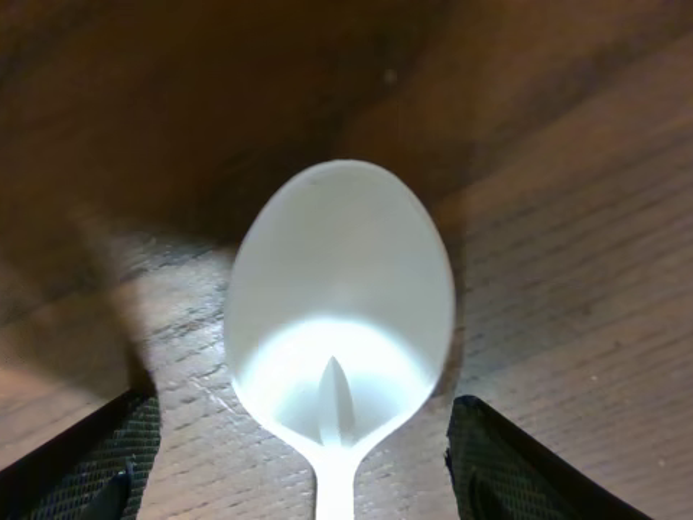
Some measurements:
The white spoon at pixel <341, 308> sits 3.2 cm from the gripper's fingertips.
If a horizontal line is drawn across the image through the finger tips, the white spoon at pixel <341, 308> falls above it.
